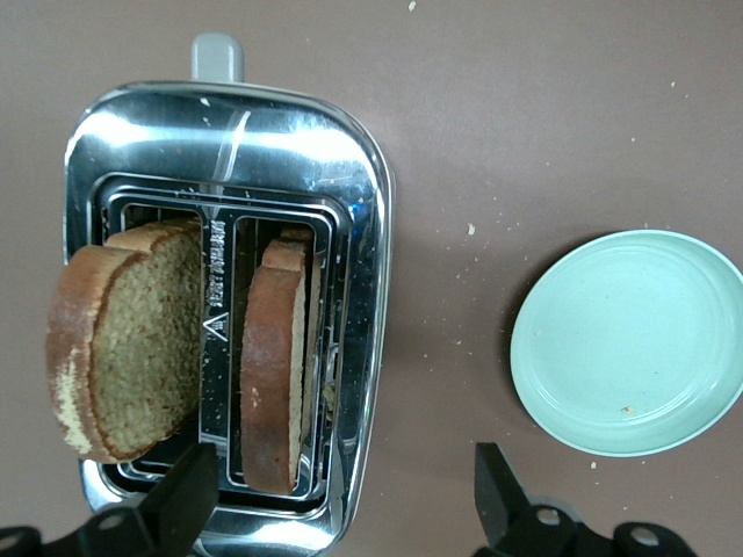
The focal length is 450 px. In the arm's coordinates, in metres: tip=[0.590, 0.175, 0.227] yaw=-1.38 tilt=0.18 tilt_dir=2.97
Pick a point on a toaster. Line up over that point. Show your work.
Toaster: pixel (228, 153)
Going straight down, the gripper lands at: (361, 383)
Offset right in the picture ≈ -0.054 m
Offset up in the picture ≈ 0.108 m
Picture right, in the arm's axes = (cos(yaw), sin(yaw)) = (cos(-1.38), sin(-1.38)) = (0.190, -0.982)
Picture up, in the arm's axes = (-sin(yaw), cos(yaw)) = (0.982, 0.190)
Move = offset right × picture right + offset up × picture up = -0.054 × (0.190, -0.982) + 0.108 × (0.982, 0.190) = (0.096, 0.074) m
Goal = tip + move = (0.590, 0.175) + (0.096, 0.074) = (0.686, 0.249) m
Length of the move = √(0.096² + 0.074²) = 0.121 m
Lined up before moving (within 0.02 m)? 0.121 ≥ 0.02, so no
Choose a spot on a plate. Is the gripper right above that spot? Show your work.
Plate: pixel (628, 341)
Going straight down, the gripper lands at: (361, 383)
Offset right in the picture ≈ 0.214 m
Offset up in the picture ≈ -0.047 m (measured in the arm's xy plane; from this camera angle, the point appears above the landing spot)
Picture right, in the arm's axes = (cos(yaw), sin(yaw)) = (cos(-1.38), sin(-1.38)) = (0.190, -0.982)
Picture up, in the arm's axes = (-sin(yaw), cos(yaw)) = (0.982, 0.190)
Move = offset right × picture right + offset up × picture up = 0.214 × (0.190, -0.982) + (-0.047) × (0.982, 0.190) = (-0.005, -0.219) m
Goal = tip + move = (0.590, 0.175) + (-0.005, -0.219) = (0.585, -0.044) m
Length of the move = √((-0.005)² + (-0.219)²) = 0.219 m
Lined up (within 0.02 m)? 0.219 ≥ 0.02, so no
